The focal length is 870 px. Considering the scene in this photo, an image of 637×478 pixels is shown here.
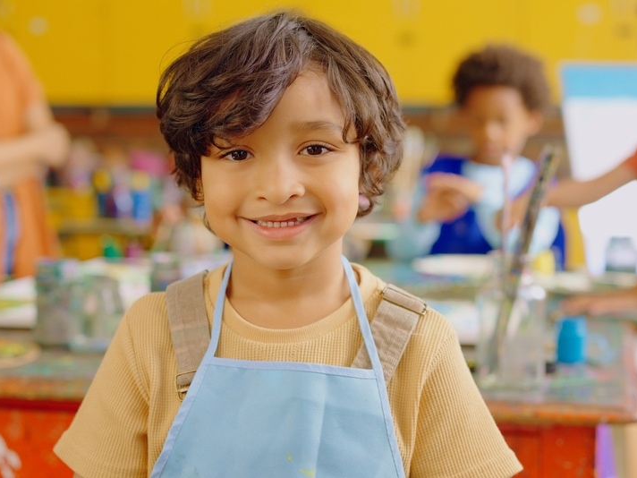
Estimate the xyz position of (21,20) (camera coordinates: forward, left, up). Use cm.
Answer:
(562, 192, 142)

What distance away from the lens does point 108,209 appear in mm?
4792

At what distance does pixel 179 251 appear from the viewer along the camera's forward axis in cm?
233

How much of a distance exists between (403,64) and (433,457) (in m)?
4.37

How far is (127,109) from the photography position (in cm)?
553

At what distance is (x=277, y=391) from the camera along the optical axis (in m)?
0.90

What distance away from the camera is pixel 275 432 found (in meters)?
0.89

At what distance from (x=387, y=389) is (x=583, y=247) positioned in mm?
4035

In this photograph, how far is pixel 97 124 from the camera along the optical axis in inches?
219

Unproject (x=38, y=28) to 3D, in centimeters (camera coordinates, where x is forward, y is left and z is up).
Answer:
(558, 180, 136)

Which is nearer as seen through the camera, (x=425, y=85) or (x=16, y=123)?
(x=16, y=123)

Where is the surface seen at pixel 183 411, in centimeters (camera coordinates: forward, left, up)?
(90, 14, -18)

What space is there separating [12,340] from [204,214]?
0.72 m

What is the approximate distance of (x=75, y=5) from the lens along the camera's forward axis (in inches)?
216

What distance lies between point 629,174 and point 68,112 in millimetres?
4237

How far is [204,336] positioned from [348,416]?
0.58 feet

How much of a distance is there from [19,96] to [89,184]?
7.03ft

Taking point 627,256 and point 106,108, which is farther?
point 106,108

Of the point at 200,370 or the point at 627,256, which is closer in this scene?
the point at 200,370

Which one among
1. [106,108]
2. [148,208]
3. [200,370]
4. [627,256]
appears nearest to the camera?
[200,370]

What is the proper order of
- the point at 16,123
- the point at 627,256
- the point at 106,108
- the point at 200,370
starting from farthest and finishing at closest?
1. the point at 106,108
2. the point at 16,123
3. the point at 627,256
4. the point at 200,370

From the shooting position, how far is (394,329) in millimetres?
916

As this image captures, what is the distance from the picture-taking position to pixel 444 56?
5010mm
